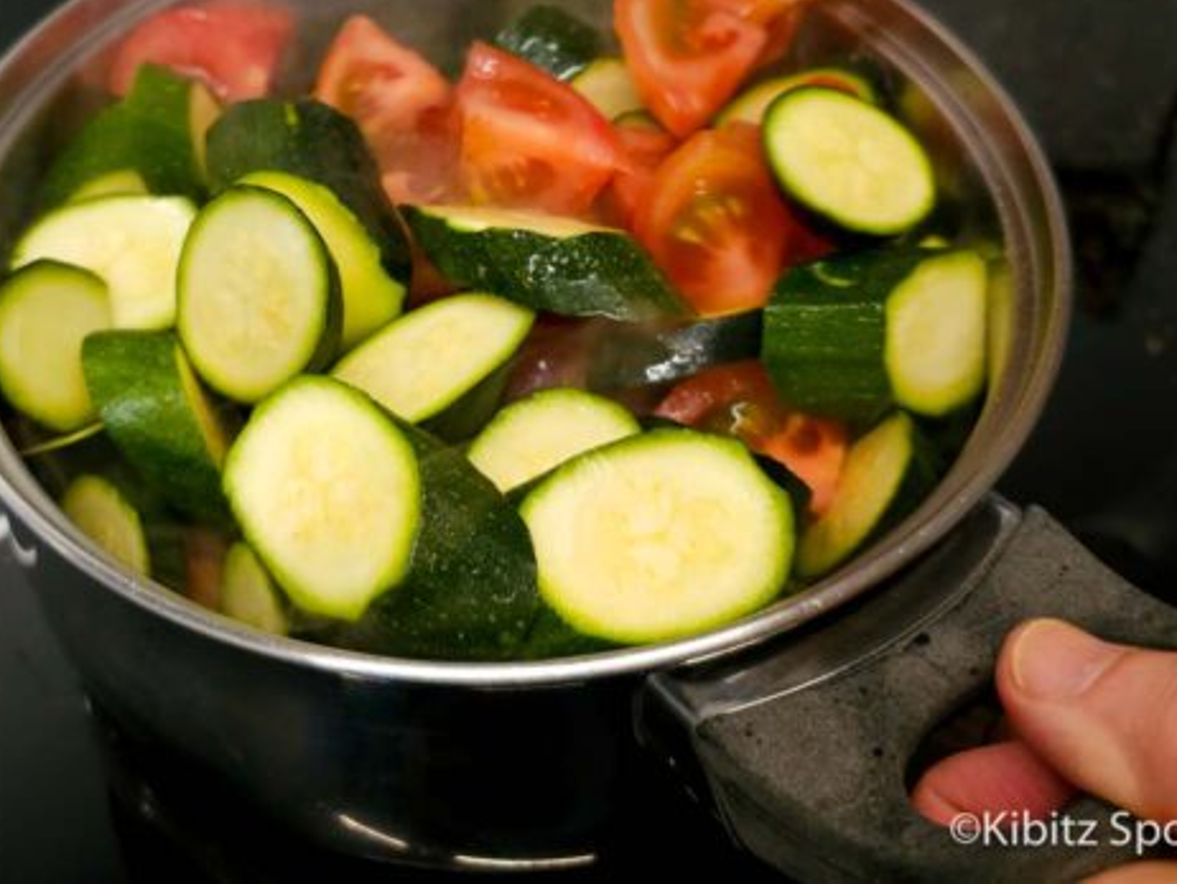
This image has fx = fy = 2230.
**Which has the lower depth value, pixel column 447, row 403 or pixel column 337, row 21? Return JSON.**
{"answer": "pixel column 447, row 403"}

**How far off is the tomato wedge at column 393, row 110 from pixel column 447, row 403 (cm)? Return JSON.**
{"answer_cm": 10.9}

**Looking at this photo, would you say the pot rim is nearer to the camera than the tomato wedge at column 393, row 110? Return JSON.**
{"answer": true}

**Please estimate how far the red tomato piece at column 763, row 424 lies from the zucchini slice with green skin at column 543, row 261. (Unit: cm) Return JSON.**
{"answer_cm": 6.2}

**Along the viewing direction, how far away is the zucchini round at column 661, row 536 (cm)? Return JSON.**
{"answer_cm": 42.0}

**Compute the depth of pixel column 887, row 238 in camera coordinates. (Unit: cm) Return JSON.**
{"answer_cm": 47.8}

**Camera-to-zucchini slice with green skin at column 543, row 261 range (cm)? Return JSON.**
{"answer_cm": 45.3}

